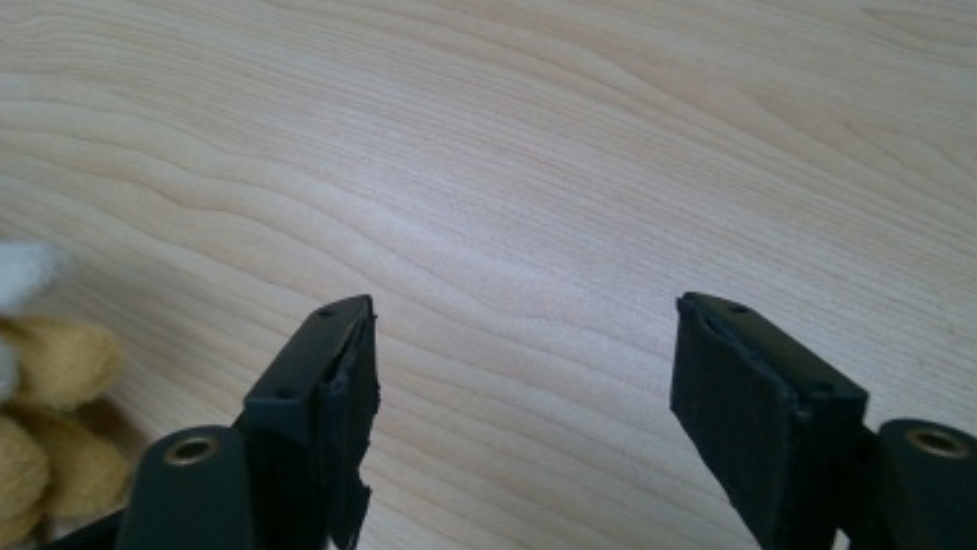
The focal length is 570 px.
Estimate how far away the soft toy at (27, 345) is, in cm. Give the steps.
True size ≈ 8.2 cm
Edges: (27, 243), (27, 533)
Size in pixels = 533 - 243 = 290 px
Depth = focal length · true size / size in pixels = 570 · 8.2 / 290 = 16.1 cm
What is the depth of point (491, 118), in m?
0.214
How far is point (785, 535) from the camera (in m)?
0.072
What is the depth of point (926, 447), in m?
0.065
